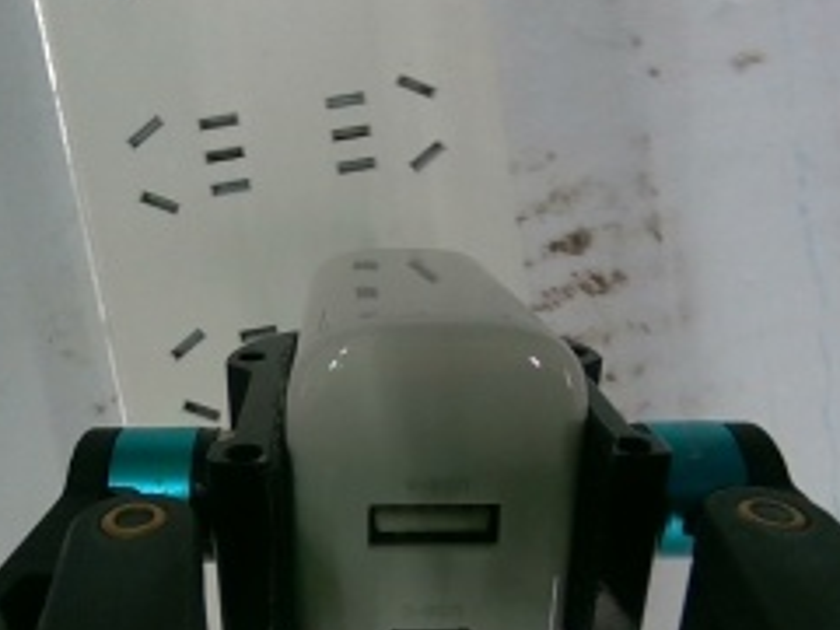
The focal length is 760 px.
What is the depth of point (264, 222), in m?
0.150
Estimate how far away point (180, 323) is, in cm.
15.2
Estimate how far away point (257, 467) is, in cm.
7.9
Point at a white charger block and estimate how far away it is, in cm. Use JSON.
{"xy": [439, 383], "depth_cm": 8.0}
